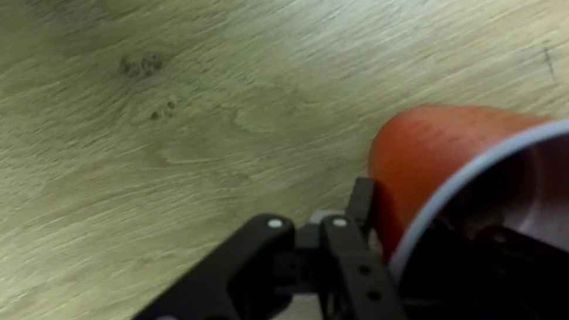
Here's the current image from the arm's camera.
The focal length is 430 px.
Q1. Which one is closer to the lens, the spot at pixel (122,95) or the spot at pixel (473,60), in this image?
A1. The spot at pixel (473,60)

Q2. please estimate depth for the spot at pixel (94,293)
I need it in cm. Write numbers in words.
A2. Thirty centimetres

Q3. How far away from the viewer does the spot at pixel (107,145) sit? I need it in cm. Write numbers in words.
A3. Twenty-six centimetres

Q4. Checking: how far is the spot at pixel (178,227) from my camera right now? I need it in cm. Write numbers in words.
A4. Twenty-seven centimetres

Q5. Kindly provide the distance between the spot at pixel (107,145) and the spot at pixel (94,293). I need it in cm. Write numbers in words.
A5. Eleven centimetres

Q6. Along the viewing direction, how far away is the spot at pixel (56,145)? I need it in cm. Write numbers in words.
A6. Twenty-seven centimetres

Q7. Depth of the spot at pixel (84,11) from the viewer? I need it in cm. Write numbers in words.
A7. Twenty-four centimetres

